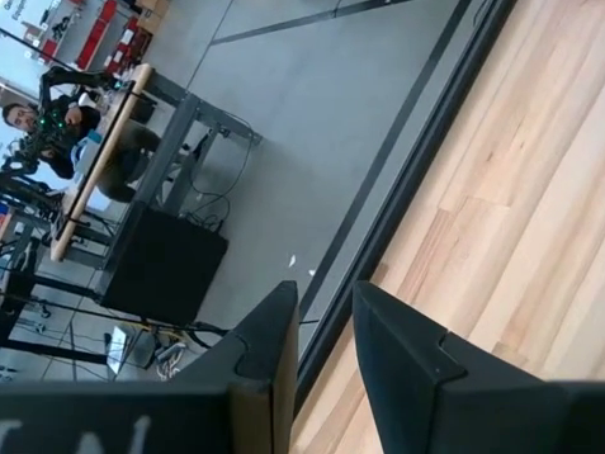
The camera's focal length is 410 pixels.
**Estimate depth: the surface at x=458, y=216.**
41.2 centimetres

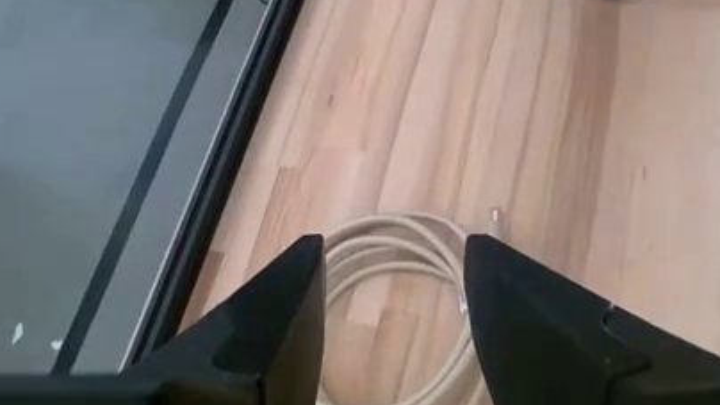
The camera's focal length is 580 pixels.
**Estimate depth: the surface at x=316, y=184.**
44.2 centimetres

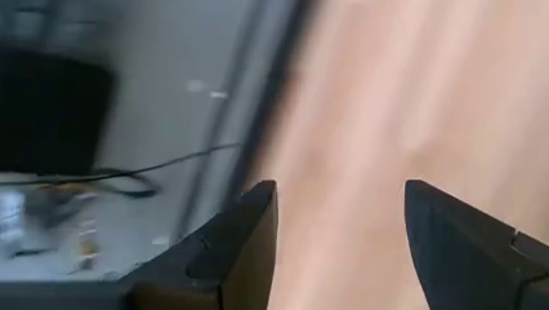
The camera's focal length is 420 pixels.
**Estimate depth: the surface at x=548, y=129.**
25.5 centimetres

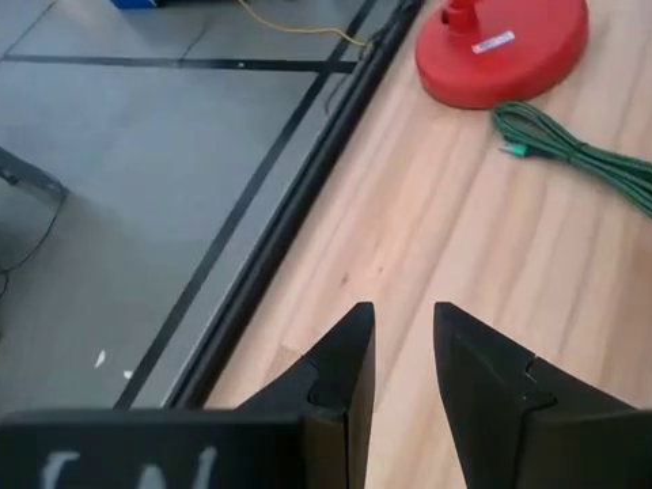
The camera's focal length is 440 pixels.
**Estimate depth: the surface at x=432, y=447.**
25.7 centimetres

